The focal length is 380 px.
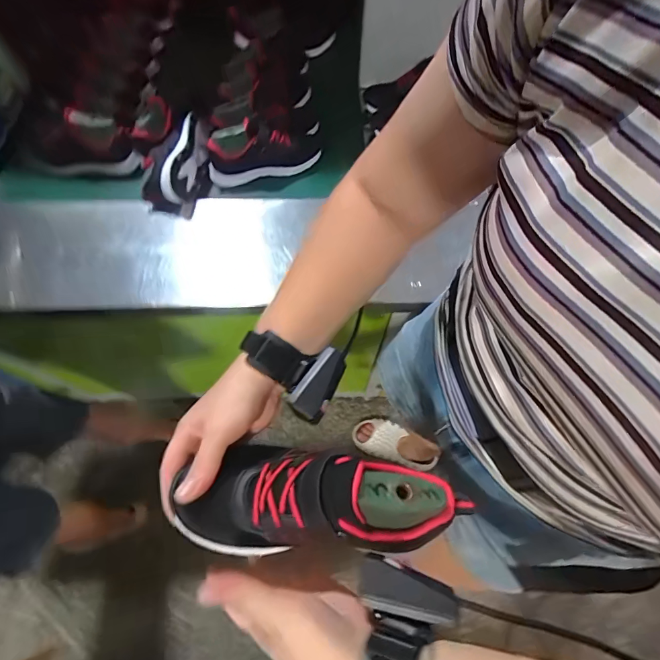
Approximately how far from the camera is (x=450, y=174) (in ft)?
0.967

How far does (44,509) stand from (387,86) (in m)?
1.119

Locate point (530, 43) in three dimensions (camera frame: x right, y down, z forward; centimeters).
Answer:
(9.8, -14.0, 18.1)

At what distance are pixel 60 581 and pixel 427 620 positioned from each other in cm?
122.5

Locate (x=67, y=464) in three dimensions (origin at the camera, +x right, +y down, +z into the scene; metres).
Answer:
(-0.824, 0.421, 1.183)

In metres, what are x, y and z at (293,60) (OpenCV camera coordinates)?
(-0.100, -0.725, 1.000)

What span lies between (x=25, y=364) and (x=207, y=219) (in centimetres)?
60.2

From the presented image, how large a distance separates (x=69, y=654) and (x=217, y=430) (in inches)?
44.51

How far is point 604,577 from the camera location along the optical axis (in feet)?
1.179

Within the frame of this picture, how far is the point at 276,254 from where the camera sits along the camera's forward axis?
651mm

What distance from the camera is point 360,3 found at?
1.011 m

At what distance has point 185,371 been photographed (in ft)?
3.313

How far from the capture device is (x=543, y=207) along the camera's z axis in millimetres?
183

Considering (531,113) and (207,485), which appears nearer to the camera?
(531,113)

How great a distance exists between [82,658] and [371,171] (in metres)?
1.332

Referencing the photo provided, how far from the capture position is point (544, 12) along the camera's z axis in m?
0.170

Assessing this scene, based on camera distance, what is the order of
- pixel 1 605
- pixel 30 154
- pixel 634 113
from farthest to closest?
pixel 1 605
pixel 30 154
pixel 634 113

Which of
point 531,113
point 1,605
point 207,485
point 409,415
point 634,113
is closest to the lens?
point 634,113

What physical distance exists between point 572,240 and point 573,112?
0.057 metres

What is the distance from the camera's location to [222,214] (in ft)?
2.518

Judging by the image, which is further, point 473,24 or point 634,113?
point 473,24

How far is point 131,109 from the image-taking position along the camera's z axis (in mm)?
872

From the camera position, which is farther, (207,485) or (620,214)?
(207,485)
